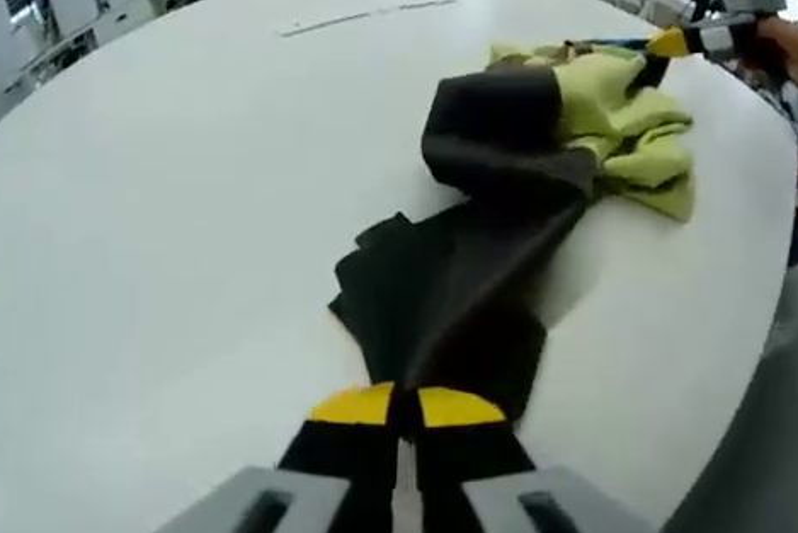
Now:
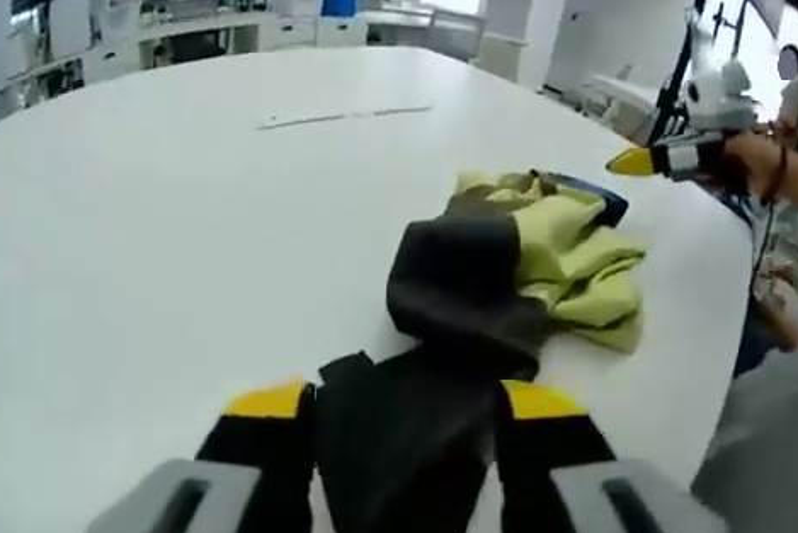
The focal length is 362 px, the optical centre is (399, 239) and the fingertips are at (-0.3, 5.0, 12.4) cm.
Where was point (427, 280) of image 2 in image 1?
[465, 133]
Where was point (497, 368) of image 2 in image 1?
[548, 207]
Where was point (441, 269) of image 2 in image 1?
[479, 121]
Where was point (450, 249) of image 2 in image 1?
[486, 100]
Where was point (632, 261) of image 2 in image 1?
[679, 126]
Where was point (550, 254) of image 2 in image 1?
[596, 106]
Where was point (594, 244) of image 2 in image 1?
[640, 105]
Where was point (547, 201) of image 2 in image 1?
[585, 58]
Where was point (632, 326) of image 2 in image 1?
[684, 189]
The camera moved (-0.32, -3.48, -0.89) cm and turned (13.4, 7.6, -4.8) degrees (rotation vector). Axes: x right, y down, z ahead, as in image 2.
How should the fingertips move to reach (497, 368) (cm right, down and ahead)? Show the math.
In image 1: (548, 207)
Lens distortion: too large to triangulate
Estimated depth ≈ 18.0 cm
Right of the camera ≈ 5.3 cm
Down from the camera ≈ 6.9 cm
Offset = (right, down, depth) − fingertips = (5.3, 6.9, 18.0) − (-0.3, 5.0, 12.4) = (5.6, 1.9, 5.6) cm
Between the fingers? no
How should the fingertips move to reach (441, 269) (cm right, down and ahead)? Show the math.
In image 1: (479, 121)
Lens distortion: too large to triangulate
Estimated depth ≈ 21.7 cm
Right of the camera = (x − centre x) × depth / focal length = (441 − 399) × 21.7 / 362 = 2.5 cm
Down from the camera = (y − centre y) × depth / focal length = (269 − 239) × 21.7 / 362 = 1.8 cm
Offset = (right, down, depth) − fingertips = (2.5, 1.8, 21.7) − (-0.3, 5.0, 12.4) = (2.8, -3.2, 9.3) cm
Between the fingers? no
